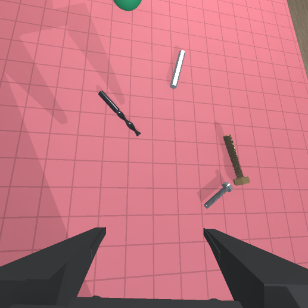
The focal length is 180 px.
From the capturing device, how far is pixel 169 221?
19.5 cm

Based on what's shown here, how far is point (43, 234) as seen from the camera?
0.166 metres

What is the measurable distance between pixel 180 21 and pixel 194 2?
0.050 metres

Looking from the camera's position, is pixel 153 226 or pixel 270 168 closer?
pixel 153 226

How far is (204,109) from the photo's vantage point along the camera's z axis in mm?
239

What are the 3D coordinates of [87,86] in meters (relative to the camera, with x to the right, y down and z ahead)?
(-0.078, -0.078, 0.210)

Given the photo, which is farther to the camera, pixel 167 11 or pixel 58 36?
pixel 167 11

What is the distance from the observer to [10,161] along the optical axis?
17.4 centimetres

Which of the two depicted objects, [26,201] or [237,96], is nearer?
[26,201]

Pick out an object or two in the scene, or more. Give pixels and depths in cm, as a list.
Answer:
- bolt [234, 161]: 21.8 cm

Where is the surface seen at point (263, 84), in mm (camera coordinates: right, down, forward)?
(161, -103, 273)

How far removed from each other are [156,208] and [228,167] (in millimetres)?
103

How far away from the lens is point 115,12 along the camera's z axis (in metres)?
0.245

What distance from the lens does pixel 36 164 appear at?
7.02 inches

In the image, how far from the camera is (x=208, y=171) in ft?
0.719

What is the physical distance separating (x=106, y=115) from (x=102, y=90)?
0.033 m

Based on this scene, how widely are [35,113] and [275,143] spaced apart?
11.72 inches

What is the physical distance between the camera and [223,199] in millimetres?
215
